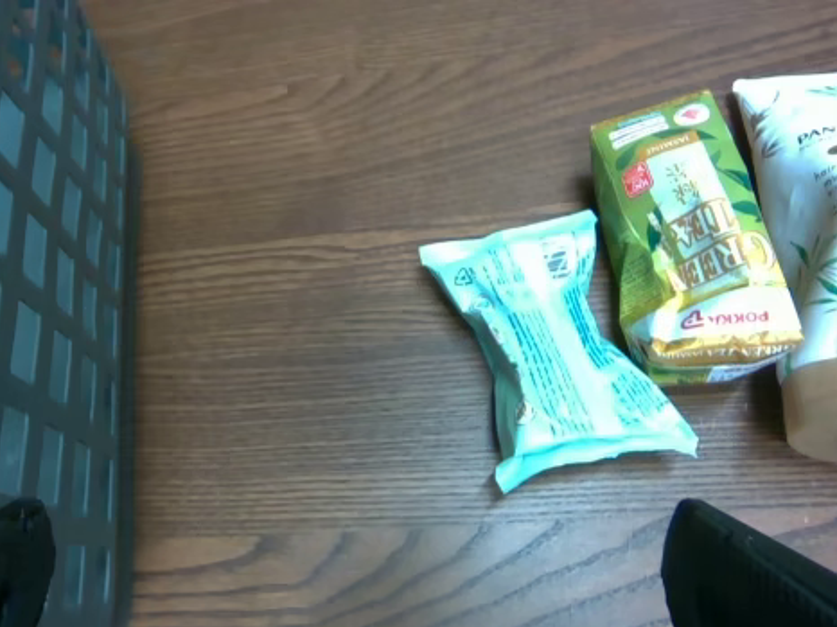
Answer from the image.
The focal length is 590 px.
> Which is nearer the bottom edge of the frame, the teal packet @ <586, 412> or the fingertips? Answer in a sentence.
The fingertips are closer to the bottom edge than the teal packet @ <586, 412>.
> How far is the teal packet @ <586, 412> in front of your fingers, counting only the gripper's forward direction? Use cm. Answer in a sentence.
To be level with the teal packet, the gripper must still advance 12.8 cm.
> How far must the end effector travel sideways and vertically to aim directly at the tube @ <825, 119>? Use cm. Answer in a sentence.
The sideways and vertical offset from the gripper's axis to the tube @ <825, 119> is 22.6 cm right and 3.9 cm up.
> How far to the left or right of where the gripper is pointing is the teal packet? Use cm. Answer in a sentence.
The TCP must translate sideways to align with the teal packet, by 9.9 cm right.
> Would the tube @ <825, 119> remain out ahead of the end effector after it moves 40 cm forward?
No
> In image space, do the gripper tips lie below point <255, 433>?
Yes.
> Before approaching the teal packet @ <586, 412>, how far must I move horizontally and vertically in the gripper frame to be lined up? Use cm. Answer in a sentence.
To line the gripper up with the teal packet @ <586, 412> in its own frame, it should move 9.9 cm right and 6.5 cm down.
